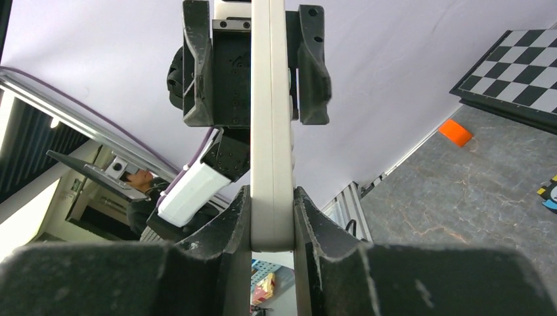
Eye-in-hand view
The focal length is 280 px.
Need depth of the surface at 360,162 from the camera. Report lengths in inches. 31.3 in
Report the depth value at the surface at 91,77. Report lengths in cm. 69.8 cm
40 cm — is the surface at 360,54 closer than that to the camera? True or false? False
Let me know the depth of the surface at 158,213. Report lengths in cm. 47.9 cm
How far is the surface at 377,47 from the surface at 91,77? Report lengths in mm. 691 mm
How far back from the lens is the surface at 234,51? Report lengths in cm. 24.5 cm
